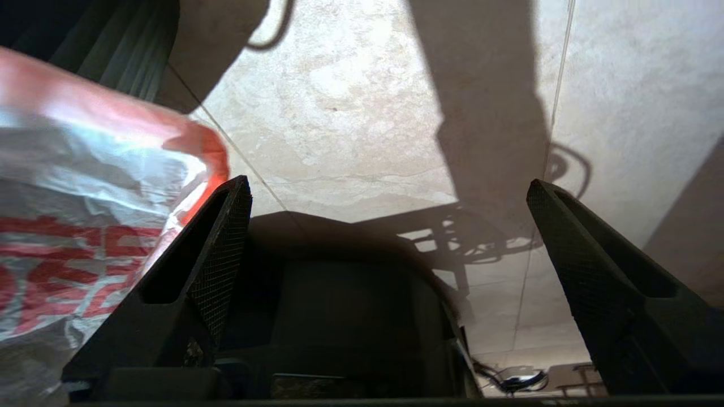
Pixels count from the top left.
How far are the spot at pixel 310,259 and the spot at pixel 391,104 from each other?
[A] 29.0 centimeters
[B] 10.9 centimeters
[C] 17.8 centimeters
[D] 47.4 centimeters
A

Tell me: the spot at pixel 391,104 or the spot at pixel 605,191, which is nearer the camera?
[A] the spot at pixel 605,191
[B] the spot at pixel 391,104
B

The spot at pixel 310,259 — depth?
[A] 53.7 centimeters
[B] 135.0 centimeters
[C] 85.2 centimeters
A

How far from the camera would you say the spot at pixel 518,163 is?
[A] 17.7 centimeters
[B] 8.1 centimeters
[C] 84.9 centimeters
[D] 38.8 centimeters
D

